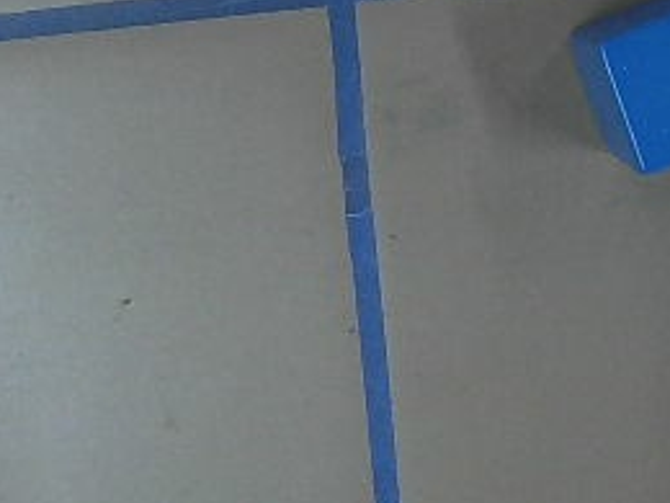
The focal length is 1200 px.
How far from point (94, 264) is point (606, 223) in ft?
0.65

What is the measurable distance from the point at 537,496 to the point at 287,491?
100 mm

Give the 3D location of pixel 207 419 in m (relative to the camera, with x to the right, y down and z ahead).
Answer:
(-0.050, 0.066, 0.475)

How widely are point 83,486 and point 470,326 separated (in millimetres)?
167

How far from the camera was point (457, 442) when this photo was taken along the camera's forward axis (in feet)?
1.57

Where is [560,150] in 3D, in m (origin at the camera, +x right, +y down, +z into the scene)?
(0.085, -0.038, 0.452)

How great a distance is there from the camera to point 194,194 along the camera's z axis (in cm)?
45.4

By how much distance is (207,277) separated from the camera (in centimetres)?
46.2

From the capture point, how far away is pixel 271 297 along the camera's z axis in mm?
464

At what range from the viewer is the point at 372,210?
0.46 m

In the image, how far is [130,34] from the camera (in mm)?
440

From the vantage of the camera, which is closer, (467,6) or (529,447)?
(467,6)

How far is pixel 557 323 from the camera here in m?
0.47

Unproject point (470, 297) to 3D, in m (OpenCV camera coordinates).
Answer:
(0.052, 0.018, 0.465)

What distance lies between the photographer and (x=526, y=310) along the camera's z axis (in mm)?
467

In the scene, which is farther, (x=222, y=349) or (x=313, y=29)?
(x=222, y=349)

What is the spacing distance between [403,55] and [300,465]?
0.548 ft

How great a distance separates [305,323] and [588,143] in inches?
5.05

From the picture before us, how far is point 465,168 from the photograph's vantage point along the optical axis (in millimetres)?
453

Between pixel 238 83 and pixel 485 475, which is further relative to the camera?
pixel 485 475

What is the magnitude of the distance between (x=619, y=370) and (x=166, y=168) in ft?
0.63
